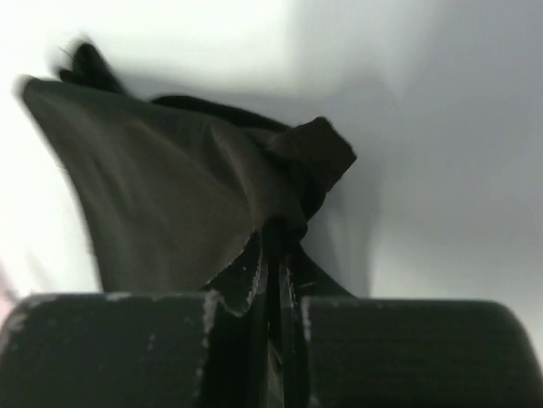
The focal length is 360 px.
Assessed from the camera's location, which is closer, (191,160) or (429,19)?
(429,19)

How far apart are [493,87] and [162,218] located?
20.5cm

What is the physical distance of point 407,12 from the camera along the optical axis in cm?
12.8

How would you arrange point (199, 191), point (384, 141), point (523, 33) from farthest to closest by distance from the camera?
point (199, 191)
point (384, 141)
point (523, 33)

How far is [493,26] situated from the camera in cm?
11.6

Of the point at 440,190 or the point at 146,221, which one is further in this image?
the point at 146,221

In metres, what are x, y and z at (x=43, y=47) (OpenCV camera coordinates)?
(-0.180, -0.122, 0.271)

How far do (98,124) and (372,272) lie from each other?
0.19m

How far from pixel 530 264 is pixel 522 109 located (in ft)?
0.20

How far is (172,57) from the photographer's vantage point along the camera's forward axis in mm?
201

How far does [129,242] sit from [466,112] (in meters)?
0.25

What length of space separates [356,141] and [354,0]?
57 mm

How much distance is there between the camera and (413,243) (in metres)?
0.16

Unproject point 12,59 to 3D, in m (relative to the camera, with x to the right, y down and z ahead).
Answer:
(-0.230, -0.127, 0.305)

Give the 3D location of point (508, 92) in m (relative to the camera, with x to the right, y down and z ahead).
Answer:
(0.082, -0.039, 0.121)

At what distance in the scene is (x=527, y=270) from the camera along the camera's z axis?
141mm

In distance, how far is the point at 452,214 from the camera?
14.9 centimetres

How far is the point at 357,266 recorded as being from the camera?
0.19m

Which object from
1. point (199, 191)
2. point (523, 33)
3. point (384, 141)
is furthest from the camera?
point (199, 191)

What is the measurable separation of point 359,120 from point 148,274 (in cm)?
20.7

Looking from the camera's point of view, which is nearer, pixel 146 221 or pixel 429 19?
pixel 429 19

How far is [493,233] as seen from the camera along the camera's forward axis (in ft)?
0.47

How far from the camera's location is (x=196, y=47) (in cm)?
18.9
